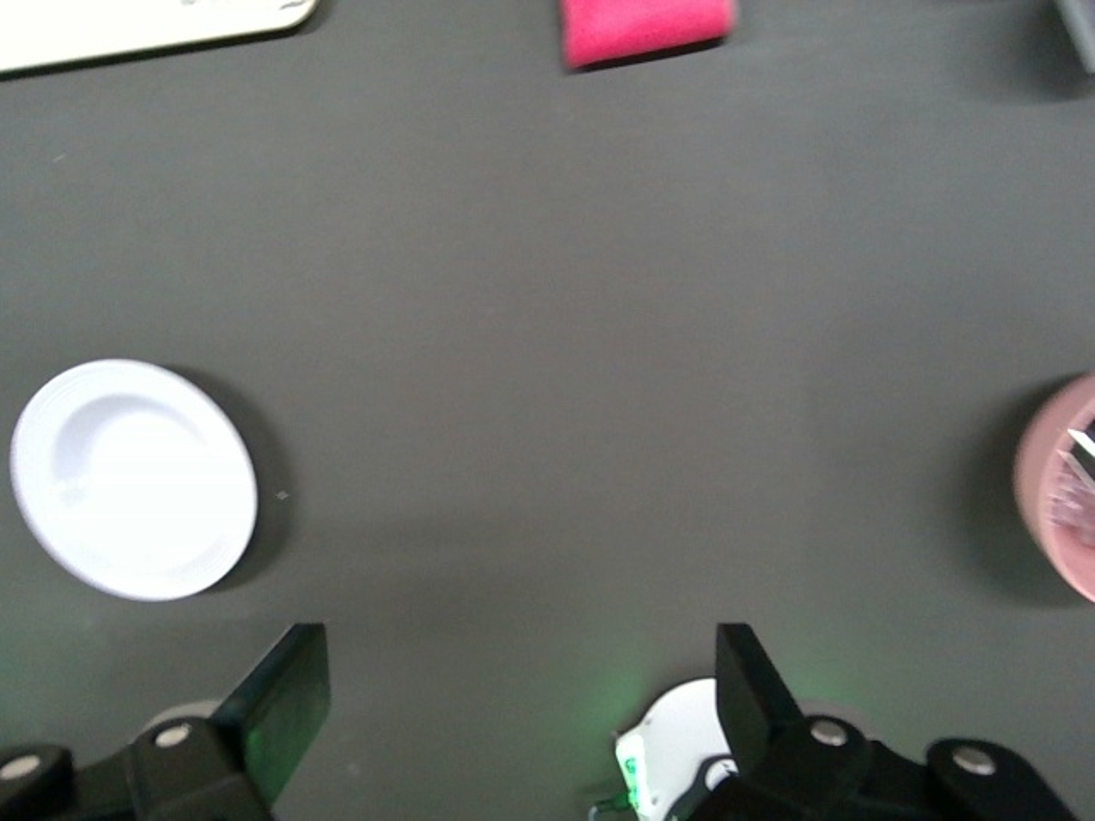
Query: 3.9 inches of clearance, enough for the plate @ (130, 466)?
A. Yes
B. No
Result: B.
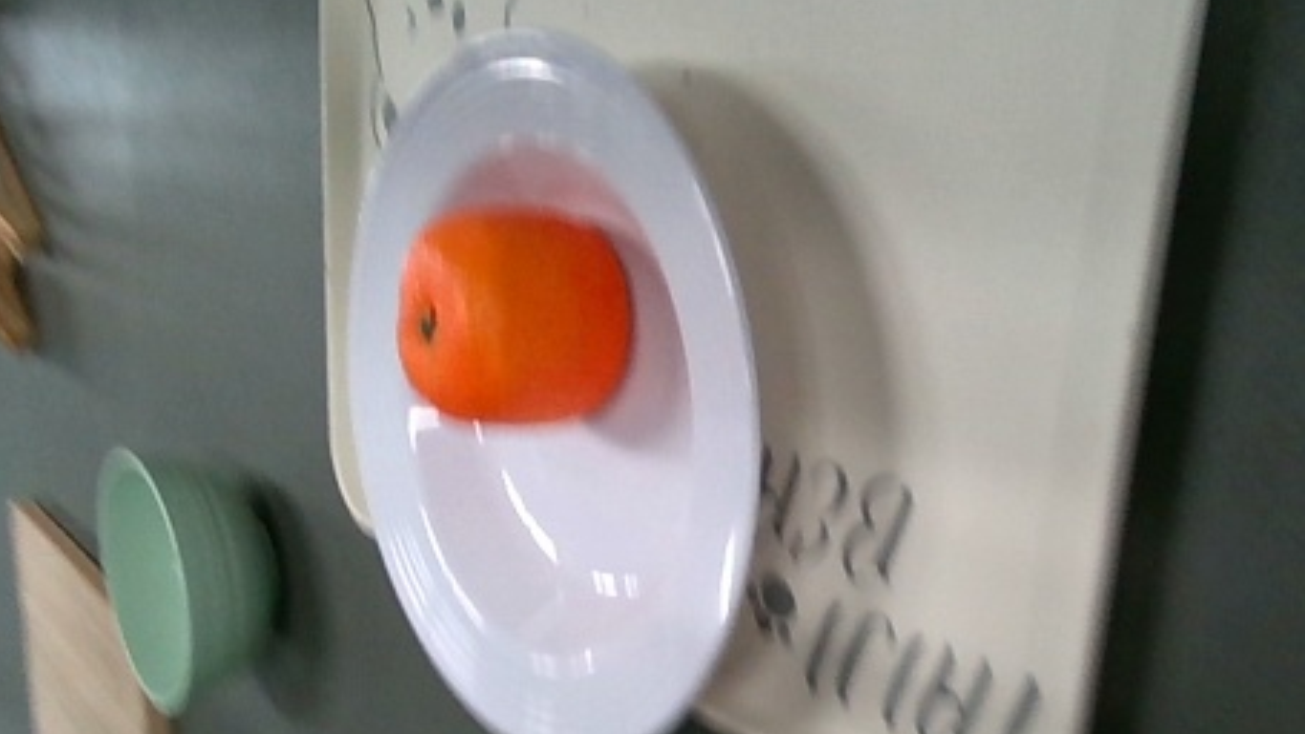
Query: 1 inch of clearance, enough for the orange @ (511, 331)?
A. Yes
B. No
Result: B.
